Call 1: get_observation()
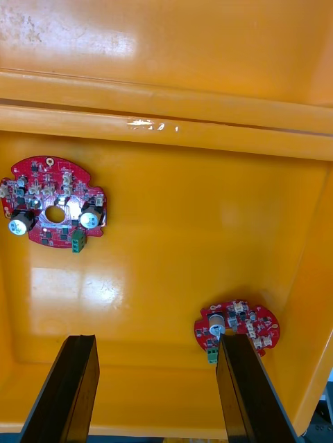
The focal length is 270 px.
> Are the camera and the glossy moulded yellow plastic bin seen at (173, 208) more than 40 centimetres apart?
no
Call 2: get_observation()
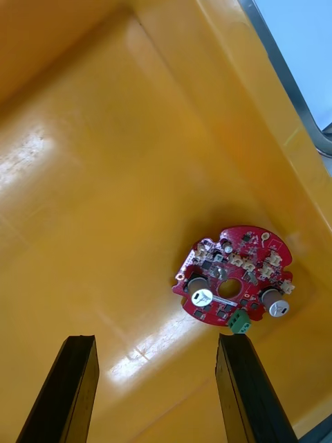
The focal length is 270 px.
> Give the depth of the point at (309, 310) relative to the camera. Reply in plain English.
The distance from the camera to the point at (309, 310) is 22.9 centimetres.
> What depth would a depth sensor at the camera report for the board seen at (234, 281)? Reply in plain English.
Relative to the camera, the board seen at (234, 281) sits at a depth of 21.4 centimetres.
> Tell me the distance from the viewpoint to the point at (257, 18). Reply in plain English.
Measured from the camera, the point at (257, 18) is 17.4 centimetres away.
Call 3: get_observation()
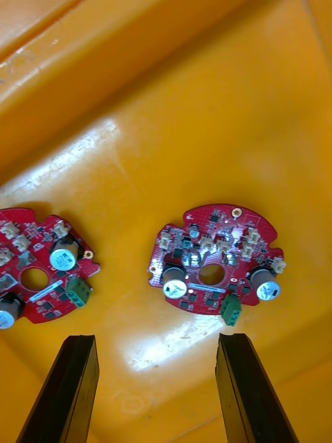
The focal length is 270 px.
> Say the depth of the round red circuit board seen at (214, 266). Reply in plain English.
The round red circuit board seen at (214, 266) appears at a camera distance of 19.7 centimetres.
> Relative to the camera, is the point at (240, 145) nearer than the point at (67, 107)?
no
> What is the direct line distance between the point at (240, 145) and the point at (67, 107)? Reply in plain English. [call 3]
The distance separating the point at (240, 145) and the point at (67, 107) is roughly 10.9 centimetres.
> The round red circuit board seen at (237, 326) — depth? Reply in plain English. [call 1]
The range from the camera to the round red circuit board seen at (237, 326) is 28.8 centimetres.
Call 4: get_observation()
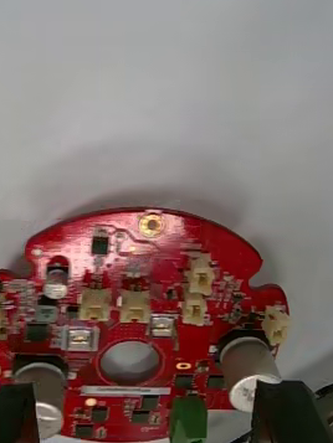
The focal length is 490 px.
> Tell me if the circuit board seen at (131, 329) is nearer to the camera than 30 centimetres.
yes
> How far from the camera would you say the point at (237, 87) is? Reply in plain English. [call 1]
The distance from the camera to the point at (237, 87) comes out to 21.6 centimetres.
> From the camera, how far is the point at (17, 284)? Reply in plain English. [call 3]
The depth of the point at (17, 284) is 18.8 centimetres.
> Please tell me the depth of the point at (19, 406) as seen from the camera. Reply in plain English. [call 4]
The image puts the point at (19, 406) at a depth of 10.0 centimetres.
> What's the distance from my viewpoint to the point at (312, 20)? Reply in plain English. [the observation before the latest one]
As far as I can tell, the point at (312, 20) is 16.2 centimetres from the camera.
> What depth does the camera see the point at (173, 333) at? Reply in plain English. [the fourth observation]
Seen from the camera, the point at (173, 333) lies at a depth of 14.9 centimetres.
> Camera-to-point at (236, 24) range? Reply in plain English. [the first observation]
The point at (236, 24) has a depth from the camera of 20.1 centimetres.
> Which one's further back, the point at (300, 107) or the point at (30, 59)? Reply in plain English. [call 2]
In terms of distance to the camera, between the point at (300, 107) and the point at (30, 59) the larger belongs to the point at (300, 107).
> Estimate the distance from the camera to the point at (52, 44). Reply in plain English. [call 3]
As far as I can tell, the point at (52, 44) is 10.3 centimetres from the camera.
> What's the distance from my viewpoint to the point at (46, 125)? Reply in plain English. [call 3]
The image puts the point at (46, 125) at a depth of 15.0 centimetres.
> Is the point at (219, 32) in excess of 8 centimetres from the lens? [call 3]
yes
